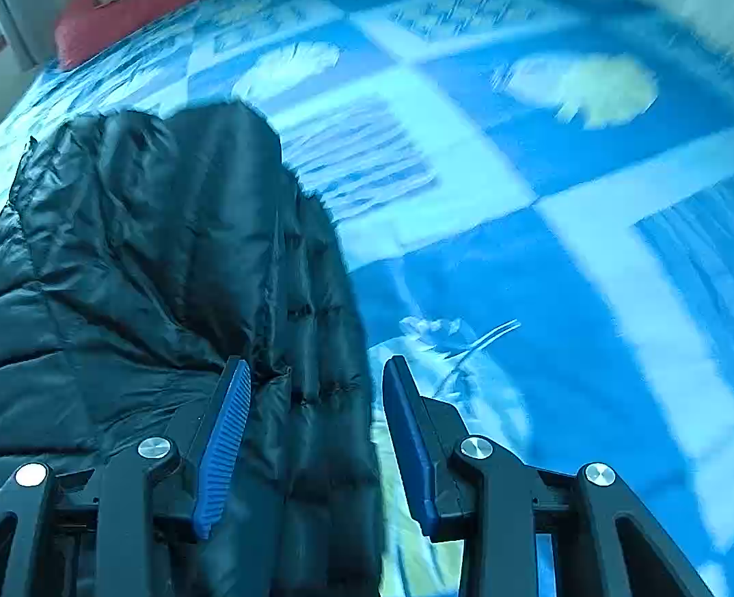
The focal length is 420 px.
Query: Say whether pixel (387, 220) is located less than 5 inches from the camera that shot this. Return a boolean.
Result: false
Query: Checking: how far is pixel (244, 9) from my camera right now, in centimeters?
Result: 70.5 centimeters
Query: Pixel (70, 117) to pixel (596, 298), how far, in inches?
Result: 35.2 inches
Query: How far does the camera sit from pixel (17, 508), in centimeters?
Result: 4.7 centimeters
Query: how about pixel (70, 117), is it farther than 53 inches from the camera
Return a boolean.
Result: false
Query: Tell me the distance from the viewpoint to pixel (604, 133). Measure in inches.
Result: 10.3 inches
